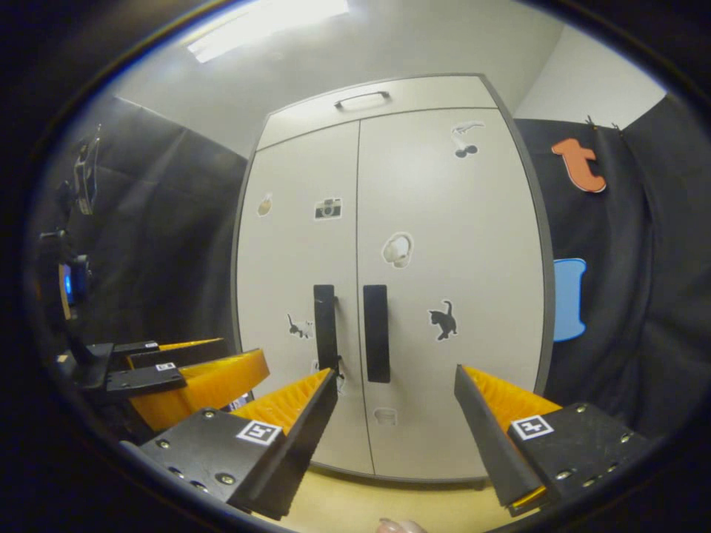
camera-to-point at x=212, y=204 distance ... 74.1 centimeters
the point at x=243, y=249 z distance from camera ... 41.1 centimeters
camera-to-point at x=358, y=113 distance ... 36.8 centimeters
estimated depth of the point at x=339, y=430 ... 31.8 centimeters
